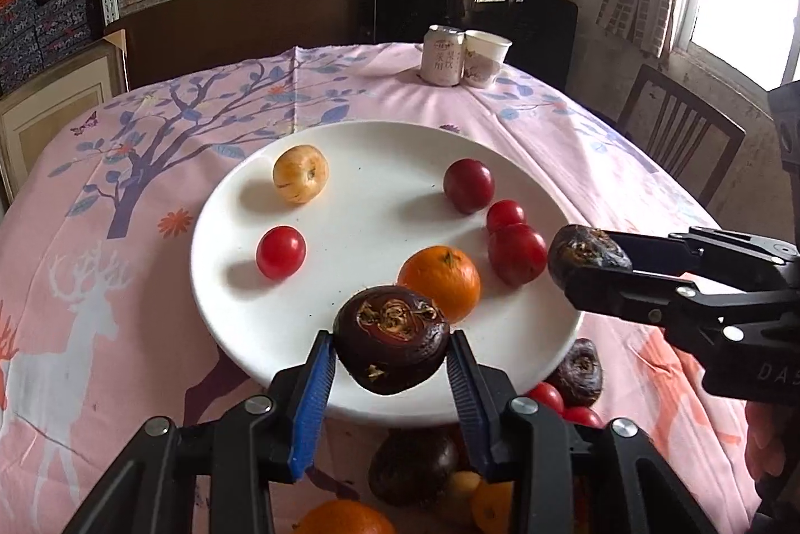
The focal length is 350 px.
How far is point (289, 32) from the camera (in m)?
0.94
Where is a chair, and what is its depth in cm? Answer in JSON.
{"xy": [675, 134], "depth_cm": 64.4}
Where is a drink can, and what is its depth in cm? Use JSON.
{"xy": [443, 55], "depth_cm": 44.5}
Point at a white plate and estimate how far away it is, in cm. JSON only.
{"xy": [373, 235], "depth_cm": 24.3}
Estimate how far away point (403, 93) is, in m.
0.45
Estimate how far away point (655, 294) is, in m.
0.10
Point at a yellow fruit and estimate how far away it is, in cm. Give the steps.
Position in the image: (301, 173)
Endpoints: (275, 187), (327, 161)
Span in the image = √((327 - 275)² + (187 - 161)²) = 58 px
Actual span ≈ 4.2 cm
Distance from the camera = focal length · actual span / span in the image = 350 · 4.2 / 58 = 25.3 cm
